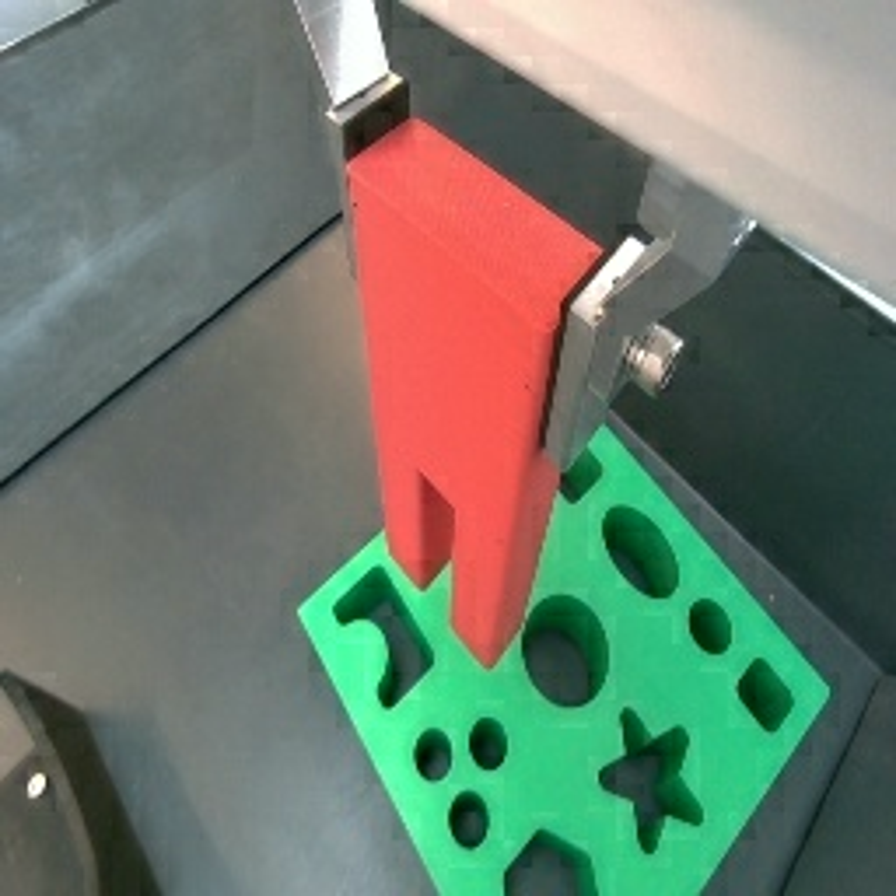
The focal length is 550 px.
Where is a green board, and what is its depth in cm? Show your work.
Pixel: (638, 771)
Opposite edges: (390, 788), (756, 605)
Apparent size = sqrt((756 - 390)^2 + (788 - 605)^2) = 409 px
Actual size ≈ 24.1 cm
Depth = focal length * actual size / apparent size = 550 * 24.1 / 409 = 32.4 cm
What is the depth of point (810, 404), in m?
0.34
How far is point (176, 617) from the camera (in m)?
0.40
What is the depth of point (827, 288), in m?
0.31
